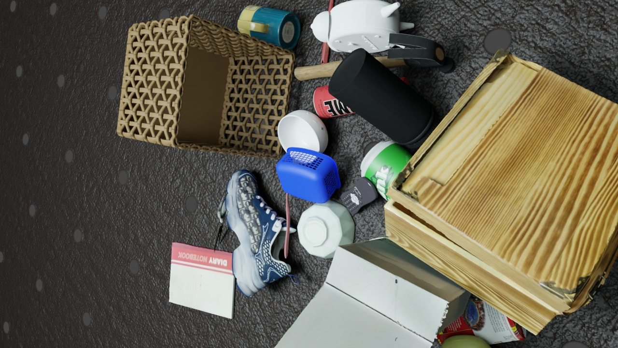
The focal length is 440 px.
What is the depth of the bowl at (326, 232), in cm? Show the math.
Edge pixels: (297, 229), (355, 229)
True span across the line of sight ≈ 11.2 cm
Span in pixels = 355 - 297 = 58 px
Depth = focal length × true span / span in pixels = 440 × 11.2 / 58 = 85.0 cm
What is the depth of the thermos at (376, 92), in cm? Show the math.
Edge pixels: (338, 66), (428, 136)
True span across the line of sight ≈ 18.9 cm
Span in pixels = √((428 - 338)² + (136 - 66)²) = 114 px
Depth = focal length × true span / span in pixels = 440 × 18.9 / 114 = 72.9 cm
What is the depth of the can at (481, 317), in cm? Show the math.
Edge pixels: (436, 336), (525, 337)
True span across the line of sight ≈ 13.9 cm
Span in pixels = √((525 - 436)² + (337 - 336)²) = 89 px
Depth = focal length × true span / span in pixels = 440 × 13.9 / 89 = 68.7 cm
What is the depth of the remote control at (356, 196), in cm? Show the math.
Edge pixels: (345, 207), (373, 184)
True span across the line of sight ≈ 6.5 cm
Span in pixels = √((373 - 345)² + (207 - 184)²) = 36 px
Depth = focal length × true span / span in pixels = 440 × 6.5 / 36 = 79.4 cm
